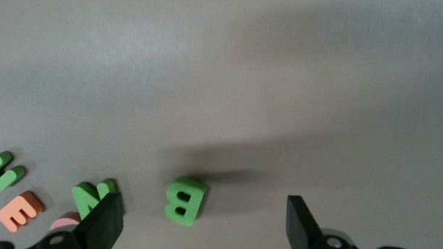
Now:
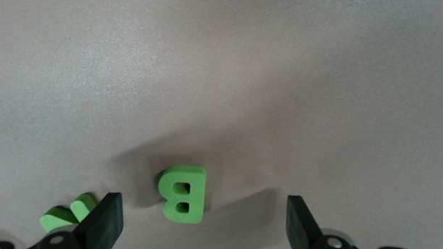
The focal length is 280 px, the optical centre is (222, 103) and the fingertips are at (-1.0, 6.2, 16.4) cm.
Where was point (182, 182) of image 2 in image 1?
[185, 192]
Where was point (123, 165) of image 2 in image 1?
[144, 165]
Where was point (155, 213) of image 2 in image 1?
[159, 209]
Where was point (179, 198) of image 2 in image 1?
[179, 204]
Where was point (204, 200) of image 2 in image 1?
[198, 210]
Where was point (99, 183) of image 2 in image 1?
[122, 174]
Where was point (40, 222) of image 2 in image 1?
[72, 191]
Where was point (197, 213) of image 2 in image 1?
[190, 218]
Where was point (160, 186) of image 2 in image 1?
[168, 190]
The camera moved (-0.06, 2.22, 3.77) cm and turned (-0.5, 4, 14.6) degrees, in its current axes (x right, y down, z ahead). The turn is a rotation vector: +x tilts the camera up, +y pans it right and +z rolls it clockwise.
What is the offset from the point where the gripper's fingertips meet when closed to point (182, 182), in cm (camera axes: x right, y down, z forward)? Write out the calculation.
Same point in image 1: (185, 192)
Lens distortion: small
Corrected for the turn = (185, 192) rotated by (0.5, -4, -14.6) degrees = (189, 199)
Shift in y = 199 - 182 = 17 px
Pixels from centre = 199 - 103 = 96 px
Depth = (focal length * move down - pixels from centre * move ahead) / shift = (280 * 2.22 - 96 * 3.77) / 17 = (621.6 - 361.92) / 17 = 259.68 / 17 = 15.3 cm
Right of the camera = (x - centre x) * depth / focal length = (182 - 222) * 15.3 / 280 = -2.2 cm
Down from the camera = (y - centre y) * depth / focal length = (182 - 103) * 15.3 / 280 = 4.3 cm
Offset = (right, down, depth) - fingertips = (-2.2, 4.3, 15.3) - (-1.0, 6.2, 16.4) = (-1.2, -1.9, -1.1) cm
Between the fingers? no
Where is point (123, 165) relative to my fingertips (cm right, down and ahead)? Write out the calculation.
Same point in image 1: (144, 165)
Lens distortion: small
Corrected for the turn = (144, 165) rotated by (0.5, -4, -14.6) degrees = (141, 184)
Shift in y = 184 - 165 = 19 px
Pixels from centre = 184 - 103 = 81 px
Depth = (focal length * move down - pixels from centre * move ahead) / shift = (280 * 2.22 - 81 * 3.77) / 19 = (621.6 - 305.37) / 19 = 316.23 / 19 = 16.6 cm
Right of the camera = (x - centre x) * depth / focal length = (123 - 222) * 16.6 / 280 = -5.9 cm
Down from the camera = (y - centre y) * depth / focal length = (165 - 103) * 16.6 / 280 = 3.7 cm
Offset = (right, down, depth) - fingertips = (-5.9, 3.7, 16.6) - (-1.0, 6.2, 16.4) = (-4.9, -2.5, 0.2) cm
Between the fingers? no
